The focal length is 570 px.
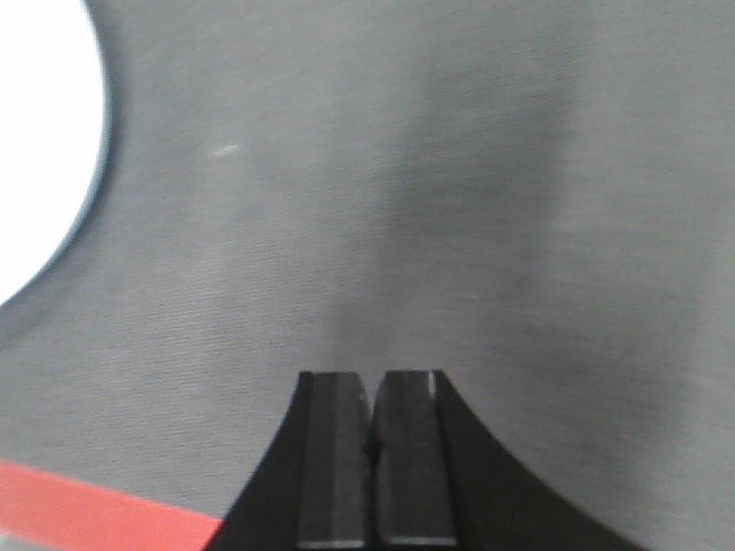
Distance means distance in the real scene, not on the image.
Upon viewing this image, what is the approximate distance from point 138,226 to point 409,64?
12.2 cm

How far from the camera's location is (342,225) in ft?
0.704

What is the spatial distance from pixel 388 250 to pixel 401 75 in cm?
6.8

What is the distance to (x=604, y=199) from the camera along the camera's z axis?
208mm

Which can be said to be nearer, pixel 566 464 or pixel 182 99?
pixel 566 464

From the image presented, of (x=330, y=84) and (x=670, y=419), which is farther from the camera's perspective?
(x=330, y=84)

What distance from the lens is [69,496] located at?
0.216 metres

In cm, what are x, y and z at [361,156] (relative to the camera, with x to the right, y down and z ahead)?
(-0.2, -3.8, 21.6)

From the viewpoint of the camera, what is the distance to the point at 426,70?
21.7 cm

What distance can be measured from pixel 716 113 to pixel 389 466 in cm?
19.1

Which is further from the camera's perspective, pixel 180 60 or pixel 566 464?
pixel 180 60

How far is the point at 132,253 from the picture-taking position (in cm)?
22.0

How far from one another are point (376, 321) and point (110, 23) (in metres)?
0.160

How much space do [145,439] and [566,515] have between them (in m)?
0.183

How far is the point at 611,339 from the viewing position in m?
0.204

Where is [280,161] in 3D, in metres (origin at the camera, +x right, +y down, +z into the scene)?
(-0.033, -0.037, 0.219)

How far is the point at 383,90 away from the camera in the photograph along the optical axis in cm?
21.8

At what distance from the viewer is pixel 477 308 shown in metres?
0.209

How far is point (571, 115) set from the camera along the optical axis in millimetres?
211

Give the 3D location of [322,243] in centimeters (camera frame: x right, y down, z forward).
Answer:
(-1.7, -0.5, 21.5)

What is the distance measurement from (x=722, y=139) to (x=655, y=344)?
78 millimetres
